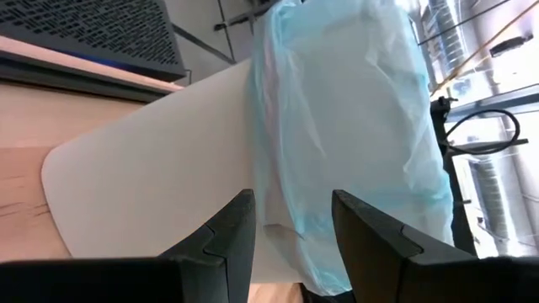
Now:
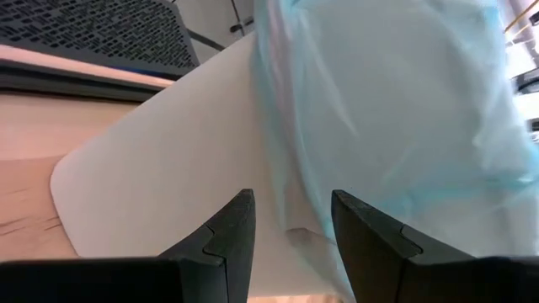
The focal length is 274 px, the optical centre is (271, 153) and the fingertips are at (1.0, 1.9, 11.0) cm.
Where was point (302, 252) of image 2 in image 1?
[276, 244]
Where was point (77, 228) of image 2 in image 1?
[66, 217]
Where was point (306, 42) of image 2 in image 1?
[292, 79]
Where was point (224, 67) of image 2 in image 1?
[222, 86]
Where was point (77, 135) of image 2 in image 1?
[67, 128]
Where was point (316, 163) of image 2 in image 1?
[293, 173]
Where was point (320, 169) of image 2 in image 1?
[296, 178]
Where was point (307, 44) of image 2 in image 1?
[292, 81]
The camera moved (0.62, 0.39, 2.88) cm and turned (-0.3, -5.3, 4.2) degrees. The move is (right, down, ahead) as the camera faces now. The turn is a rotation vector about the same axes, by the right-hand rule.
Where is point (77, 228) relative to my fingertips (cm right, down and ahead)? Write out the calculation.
In image 1: (66, 217)
Lens distortion: small
Without the rotation = (66, 217) rotated by (0.3, 5.3, -4.2) degrees = (108, 225)
Disparity in x = 108 - 77 = 31 px
Pixels from centre = 108 - 271 = -163 px
Depth = (focal length * move right - pixels from centre * move ahead) / disparity = (274 * 0.62 - (-163) * 2.88) / 31 = (169.88 - (-469.44)) / 31 = 639.32 / 31 = 20.6 cm
Right of the camera ~ -14.8 cm
Down from the camera ~ 5.7 cm
Offset = (right, down, depth) - fingertips = (-14.8, 5.7, 20.6) - (1.0, 1.9, 11.0) = (-15.8, 3.8, 9.6) cm
Would the fingertips close on that exact spot? no
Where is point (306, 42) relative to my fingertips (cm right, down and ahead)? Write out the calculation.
In image 1: (292, 79)
Lens distortion: small
Without the rotation = (292, 79) rotated by (0.3, 5.3, -4.2) degrees = (312, 74)
Disparity in y = 74 - 42 = 32 px
Pixels from centre = 74 - 153 = -79 px
Depth = (focal length * move down - pixels from centre * move ahead) / disparity = (274 * 0.39 - (-79) * 2.88) / 32 = (106.86 - (-227.52)) / 32 = 334.38 / 32 = 10.4 cm
Right of the camera = (x - centre x) * depth / focal length = (306 - 271) * 10.4 / 274 = 1.3 cm
Down from the camera = (y - centre y) * depth / focal length = (42 - 153) * 10.4 / 274 = -4.2 cm
Offset = (right, down, depth) - fingertips = (1.3, -4.2, 10.4) - (1.0, 1.9, 11.0) = (0.3, -6.1, -0.6) cm
Would the fingertips close on that exact spot? no
